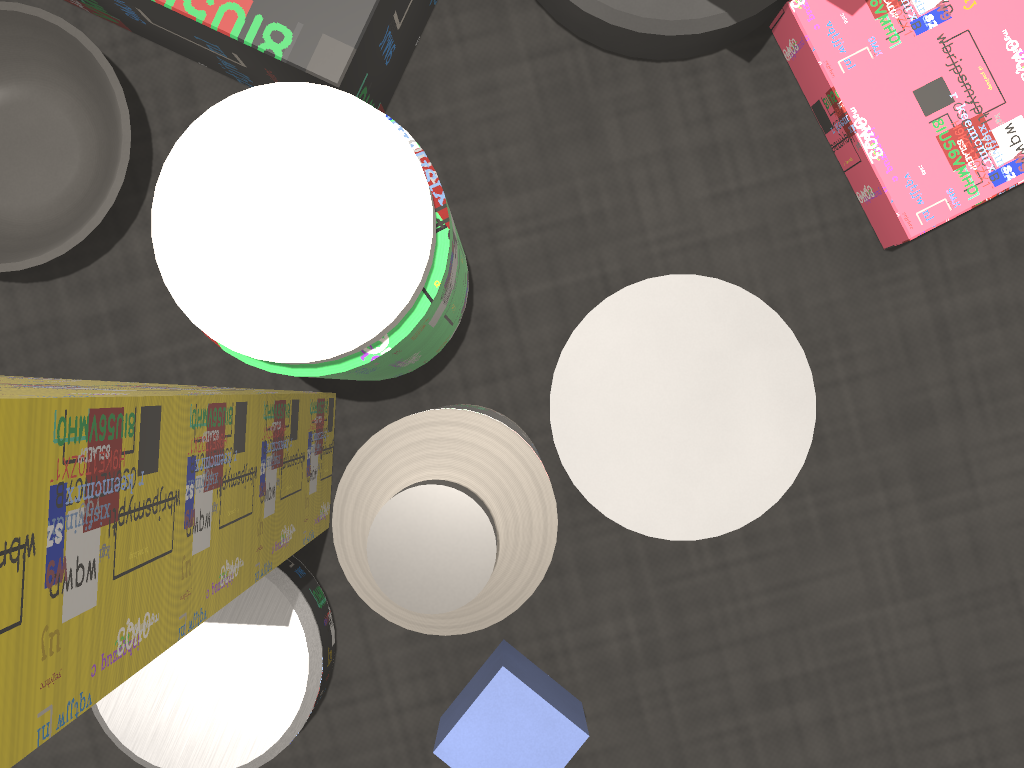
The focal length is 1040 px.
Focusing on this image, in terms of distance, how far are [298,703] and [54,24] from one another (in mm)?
256

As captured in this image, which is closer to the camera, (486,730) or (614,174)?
(486,730)

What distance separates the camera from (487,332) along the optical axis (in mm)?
398

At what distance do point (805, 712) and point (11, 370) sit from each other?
332 millimetres

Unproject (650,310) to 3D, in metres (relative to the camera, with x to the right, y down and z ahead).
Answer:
(0.053, -0.028, 0.394)

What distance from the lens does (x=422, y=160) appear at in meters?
0.269

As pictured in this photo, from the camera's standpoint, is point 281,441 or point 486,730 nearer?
point 281,441

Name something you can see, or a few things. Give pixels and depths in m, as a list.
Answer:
- bottle (446, 520): 0.239 m
- cube (511, 718): 0.358 m

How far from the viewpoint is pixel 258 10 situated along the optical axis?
1.061 ft

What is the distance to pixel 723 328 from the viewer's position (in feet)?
1.292

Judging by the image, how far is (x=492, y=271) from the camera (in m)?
0.398

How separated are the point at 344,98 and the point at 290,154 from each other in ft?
0.062

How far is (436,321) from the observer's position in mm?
308

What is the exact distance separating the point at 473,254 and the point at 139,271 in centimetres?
12.9

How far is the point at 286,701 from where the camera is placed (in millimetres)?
362

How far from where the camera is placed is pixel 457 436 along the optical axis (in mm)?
276

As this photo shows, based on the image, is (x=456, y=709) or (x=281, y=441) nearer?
(x=281, y=441)

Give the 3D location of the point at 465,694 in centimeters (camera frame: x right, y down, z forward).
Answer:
(-1.7, 11.5, 38.4)
